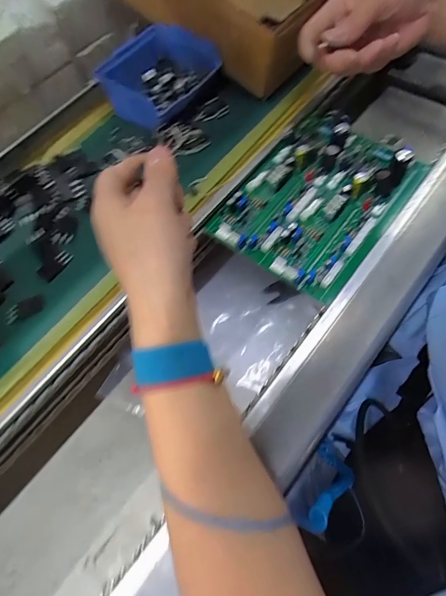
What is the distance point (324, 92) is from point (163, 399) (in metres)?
0.373

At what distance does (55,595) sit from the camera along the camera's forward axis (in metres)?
0.309

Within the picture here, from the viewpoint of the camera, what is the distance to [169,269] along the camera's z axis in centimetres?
18.9

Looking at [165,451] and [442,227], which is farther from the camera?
[442,227]

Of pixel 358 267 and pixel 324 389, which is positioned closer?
pixel 324 389

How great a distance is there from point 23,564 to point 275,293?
0.356m

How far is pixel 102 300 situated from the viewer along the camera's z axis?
29.0 centimetres

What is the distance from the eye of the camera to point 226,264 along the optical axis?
1.388 feet

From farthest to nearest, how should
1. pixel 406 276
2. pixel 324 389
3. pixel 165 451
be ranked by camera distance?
pixel 406 276
pixel 324 389
pixel 165 451

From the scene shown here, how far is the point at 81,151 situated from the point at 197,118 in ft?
0.426

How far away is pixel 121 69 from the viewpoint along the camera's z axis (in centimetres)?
38.3

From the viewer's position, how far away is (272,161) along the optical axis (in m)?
0.355

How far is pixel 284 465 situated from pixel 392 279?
0.162 m

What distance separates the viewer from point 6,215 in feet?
1.144

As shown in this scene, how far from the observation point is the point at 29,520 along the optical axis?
0.334 metres

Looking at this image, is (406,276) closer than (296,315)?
Yes

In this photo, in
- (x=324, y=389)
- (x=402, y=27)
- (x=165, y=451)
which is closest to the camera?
(x=165, y=451)

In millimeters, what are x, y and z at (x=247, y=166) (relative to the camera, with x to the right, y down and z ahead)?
(24, -129, 347)

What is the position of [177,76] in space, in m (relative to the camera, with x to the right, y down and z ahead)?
(-0.053, -0.255, 0.407)

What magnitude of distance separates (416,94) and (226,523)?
2.085ft

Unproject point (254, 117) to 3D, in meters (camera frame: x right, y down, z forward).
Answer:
(0.033, -0.189, 0.372)

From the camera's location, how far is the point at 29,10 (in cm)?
42.1

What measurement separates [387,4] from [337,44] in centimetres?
4.7
